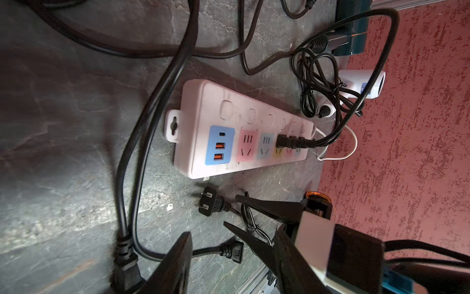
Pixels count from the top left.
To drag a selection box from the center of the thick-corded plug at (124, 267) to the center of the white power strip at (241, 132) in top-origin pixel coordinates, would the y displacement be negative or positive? negative
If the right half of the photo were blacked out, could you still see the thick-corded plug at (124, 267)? yes
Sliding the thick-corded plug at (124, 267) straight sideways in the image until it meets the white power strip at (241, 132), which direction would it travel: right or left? right
